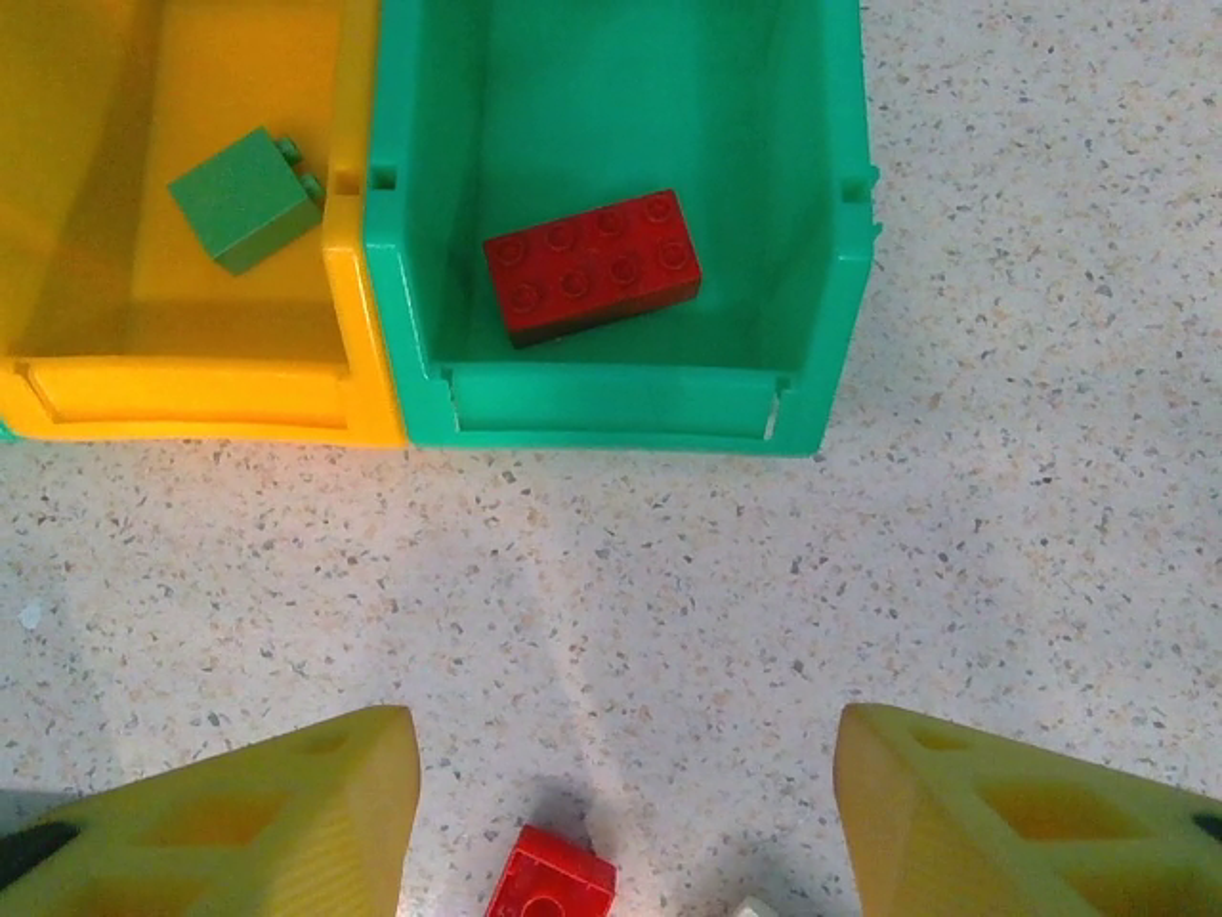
To be in the horizontal centre of the wrist-camera image, the orange-yellow container at (193, 392) would need to be nudged to the right.
Compared with the green lego at (245, 197), the loose red lego at (550, 881) sits to the right in the photo.
In image terms, the vertical direction the orange-yellow container at (193, 392) must move to reach the green lego at (245, 197) is up.
Toward the loose red lego at (550, 881), the orange-yellow container at (193, 392) must move in the image in this vertical direction: down.
